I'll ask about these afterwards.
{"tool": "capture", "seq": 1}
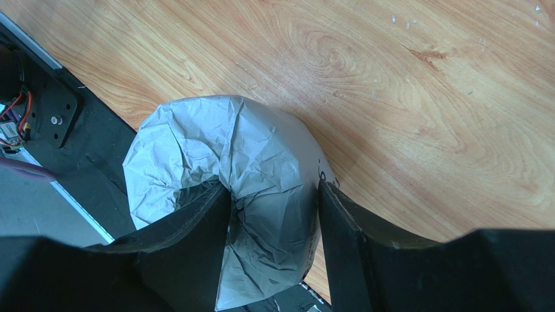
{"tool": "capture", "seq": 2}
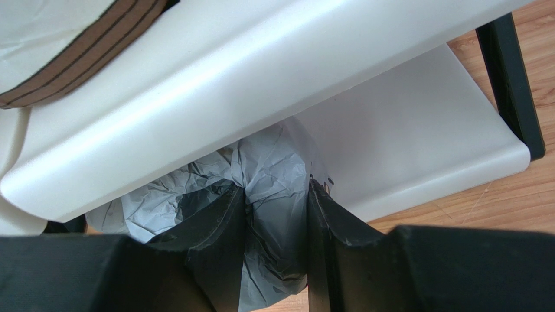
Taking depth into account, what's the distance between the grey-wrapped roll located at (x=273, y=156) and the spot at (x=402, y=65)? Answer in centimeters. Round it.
22 cm or so.
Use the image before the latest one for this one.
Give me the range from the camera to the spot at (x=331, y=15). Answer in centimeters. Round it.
Around 21 cm.
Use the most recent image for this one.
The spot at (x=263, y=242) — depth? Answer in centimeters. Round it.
The camera is 12 cm from the spot at (x=263, y=242).
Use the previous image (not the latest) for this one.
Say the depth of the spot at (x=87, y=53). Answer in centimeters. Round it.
The depth is 29 cm.
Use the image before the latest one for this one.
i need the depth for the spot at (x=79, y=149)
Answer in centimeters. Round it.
It's roughly 30 cm from the lens.
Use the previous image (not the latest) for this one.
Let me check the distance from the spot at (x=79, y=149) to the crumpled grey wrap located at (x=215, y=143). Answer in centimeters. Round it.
Estimated: 26 cm.
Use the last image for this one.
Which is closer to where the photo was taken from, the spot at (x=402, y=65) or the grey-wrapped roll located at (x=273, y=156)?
The grey-wrapped roll located at (x=273, y=156) is nearer.
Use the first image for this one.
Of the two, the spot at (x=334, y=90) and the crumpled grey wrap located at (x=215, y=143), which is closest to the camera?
The closer one is the crumpled grey wrap located at (x=215, y=143).
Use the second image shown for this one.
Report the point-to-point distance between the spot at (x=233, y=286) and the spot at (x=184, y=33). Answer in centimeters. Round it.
~9 cm
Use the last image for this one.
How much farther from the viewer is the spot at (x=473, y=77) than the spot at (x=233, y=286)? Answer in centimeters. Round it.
Around 14 cm deeper.
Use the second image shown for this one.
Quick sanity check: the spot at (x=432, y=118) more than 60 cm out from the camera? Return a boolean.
False
